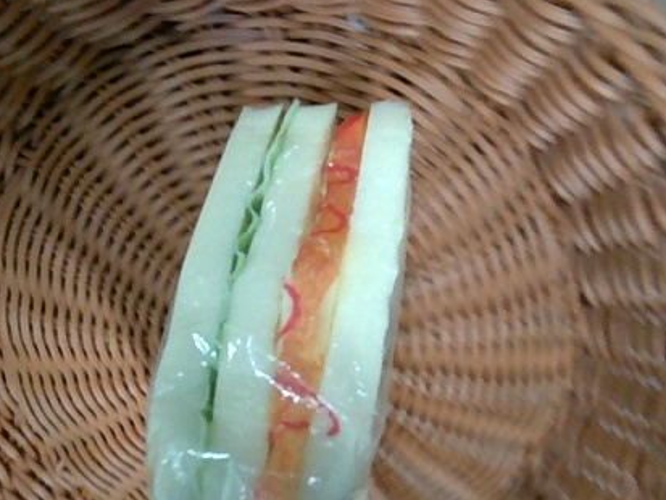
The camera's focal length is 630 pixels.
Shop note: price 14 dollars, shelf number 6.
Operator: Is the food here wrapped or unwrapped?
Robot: Wrapped
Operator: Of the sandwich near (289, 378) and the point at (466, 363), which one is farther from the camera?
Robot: point at (466, 363)
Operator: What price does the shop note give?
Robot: The shop note gives a price of 14 dollars.
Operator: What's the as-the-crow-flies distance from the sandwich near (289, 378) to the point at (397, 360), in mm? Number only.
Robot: 100
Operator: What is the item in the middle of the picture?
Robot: A sandwich in clear plastic
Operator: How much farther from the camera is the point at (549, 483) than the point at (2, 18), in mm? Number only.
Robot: 36
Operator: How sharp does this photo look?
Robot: It looks rather soft and slightly blurry, with little fine detail.
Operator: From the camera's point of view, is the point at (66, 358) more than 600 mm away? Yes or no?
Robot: no
